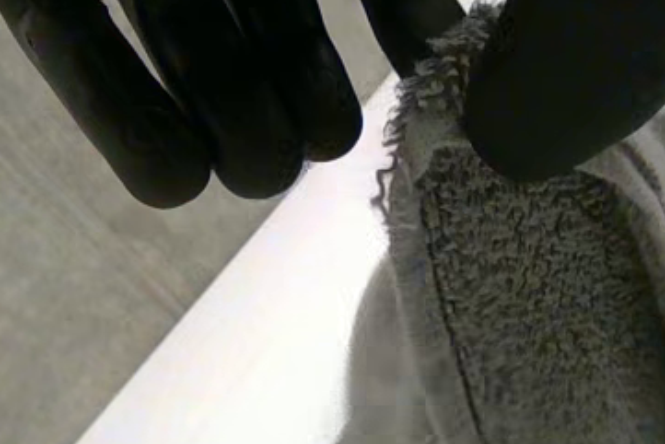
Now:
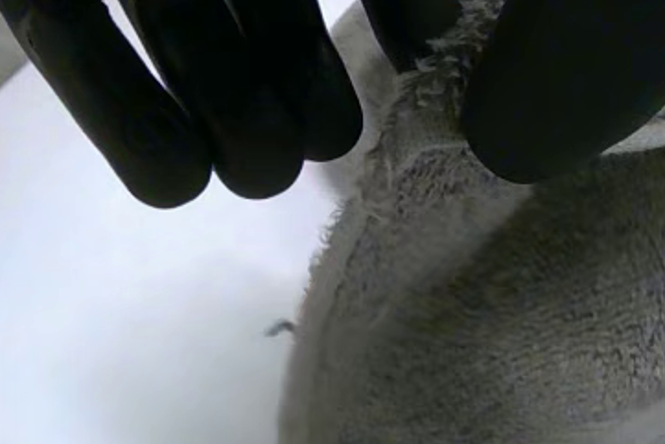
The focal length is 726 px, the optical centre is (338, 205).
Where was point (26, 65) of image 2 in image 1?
[218, 277]
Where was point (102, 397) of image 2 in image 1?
out of view
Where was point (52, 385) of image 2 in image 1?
out of view
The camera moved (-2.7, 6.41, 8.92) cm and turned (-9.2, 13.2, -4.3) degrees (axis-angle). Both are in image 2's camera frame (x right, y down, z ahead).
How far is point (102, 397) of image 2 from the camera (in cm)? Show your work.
Same point in image 1: out of view, so can't triangulate
Depth ~ 31.7 cm
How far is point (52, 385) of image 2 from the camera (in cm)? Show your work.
Same point in image 1: out of view, so can't triangulate
Depth ~ 33.4 cm
